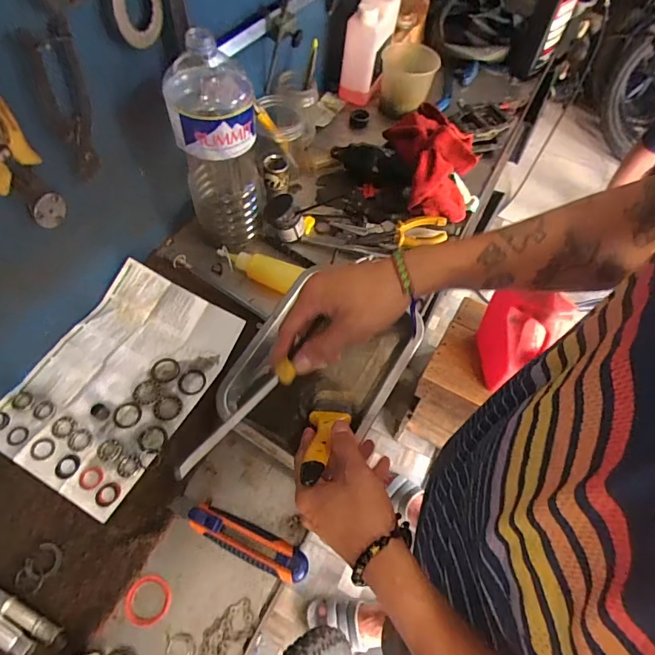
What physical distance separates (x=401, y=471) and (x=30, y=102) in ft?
4.50

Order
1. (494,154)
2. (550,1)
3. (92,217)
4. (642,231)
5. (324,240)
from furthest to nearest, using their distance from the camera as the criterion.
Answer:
(550,1) > (494,154) > (324,240) > (92,217) > (642,231)

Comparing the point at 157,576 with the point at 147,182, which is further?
the point at 147,182

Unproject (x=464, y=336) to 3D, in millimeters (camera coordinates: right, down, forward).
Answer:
(384, 24, 1194)

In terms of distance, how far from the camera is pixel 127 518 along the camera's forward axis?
1.593ft

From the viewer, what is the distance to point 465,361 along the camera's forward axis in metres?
1.17

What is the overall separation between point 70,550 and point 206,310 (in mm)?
324

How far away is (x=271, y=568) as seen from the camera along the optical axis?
0.45 meters

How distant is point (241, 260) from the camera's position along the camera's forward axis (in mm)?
663

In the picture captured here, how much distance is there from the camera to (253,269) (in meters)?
0.66

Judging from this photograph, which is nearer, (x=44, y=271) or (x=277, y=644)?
(x=44, y=271)

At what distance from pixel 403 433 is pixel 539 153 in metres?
1.68

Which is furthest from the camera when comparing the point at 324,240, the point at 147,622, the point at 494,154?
the point at 494,154

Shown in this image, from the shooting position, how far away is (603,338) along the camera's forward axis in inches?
10.73

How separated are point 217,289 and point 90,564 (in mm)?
378

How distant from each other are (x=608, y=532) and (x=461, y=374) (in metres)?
0.97

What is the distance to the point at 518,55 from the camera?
40.65 inches

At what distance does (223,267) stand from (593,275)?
1.685ft

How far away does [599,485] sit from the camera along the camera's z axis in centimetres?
21.4

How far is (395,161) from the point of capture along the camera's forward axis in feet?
2.51

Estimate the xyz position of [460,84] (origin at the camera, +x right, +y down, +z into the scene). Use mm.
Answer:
(318, -579, 1014)

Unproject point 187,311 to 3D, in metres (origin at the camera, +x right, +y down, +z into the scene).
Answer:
(-0.200, -0.023, 0.608)

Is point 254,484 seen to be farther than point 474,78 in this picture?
No
